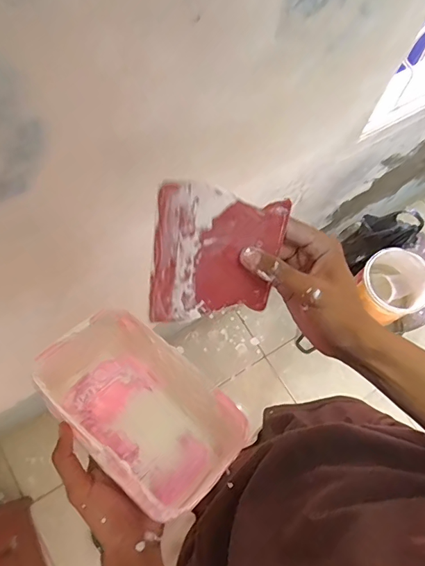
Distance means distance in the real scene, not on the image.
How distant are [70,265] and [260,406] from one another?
0.949 metres

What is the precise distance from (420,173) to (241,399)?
0.988m

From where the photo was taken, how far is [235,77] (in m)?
0.548

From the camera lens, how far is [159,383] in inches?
18.36

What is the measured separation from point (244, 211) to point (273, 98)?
36.1 cm

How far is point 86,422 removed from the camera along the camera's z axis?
431mm

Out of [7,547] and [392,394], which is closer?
[392,394]

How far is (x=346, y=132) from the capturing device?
846 mm

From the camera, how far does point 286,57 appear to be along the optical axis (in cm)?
57.4

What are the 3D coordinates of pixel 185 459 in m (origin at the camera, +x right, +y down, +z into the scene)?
(-0.026, 0.173, 0.430)

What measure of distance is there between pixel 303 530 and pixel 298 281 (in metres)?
0.197

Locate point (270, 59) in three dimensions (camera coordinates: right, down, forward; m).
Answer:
(0.074, -0.285, 0.563)

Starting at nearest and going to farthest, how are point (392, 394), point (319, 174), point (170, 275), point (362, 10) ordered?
1. point (170, 275)
2. point (392, 394)
3. point (362, 10)
4. point (319, 174)

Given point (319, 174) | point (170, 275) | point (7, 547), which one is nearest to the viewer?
point (170, 275)

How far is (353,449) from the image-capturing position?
0.408 metres

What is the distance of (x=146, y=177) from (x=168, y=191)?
1.079ft

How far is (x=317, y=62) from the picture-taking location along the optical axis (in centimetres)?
60.6

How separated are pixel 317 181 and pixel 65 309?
0.606 metres

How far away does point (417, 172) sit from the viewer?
150.3 centimetres

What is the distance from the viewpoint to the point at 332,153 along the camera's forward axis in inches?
35.77

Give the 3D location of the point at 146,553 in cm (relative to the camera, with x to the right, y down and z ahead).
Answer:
(-5.9, 24.2, 39.4)

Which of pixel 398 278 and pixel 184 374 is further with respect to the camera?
pixel 398 278
